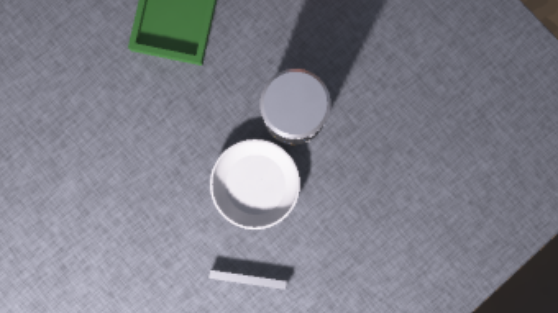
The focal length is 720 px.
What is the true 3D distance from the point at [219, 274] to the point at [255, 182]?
11 cm

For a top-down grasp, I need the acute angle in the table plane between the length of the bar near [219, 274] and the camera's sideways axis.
8 degrees

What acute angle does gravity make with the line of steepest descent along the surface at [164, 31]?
90 degrees

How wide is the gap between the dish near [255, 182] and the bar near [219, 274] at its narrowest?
5 cm

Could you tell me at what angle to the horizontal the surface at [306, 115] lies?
0 degrees

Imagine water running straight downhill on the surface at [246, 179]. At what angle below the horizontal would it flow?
0 degrees

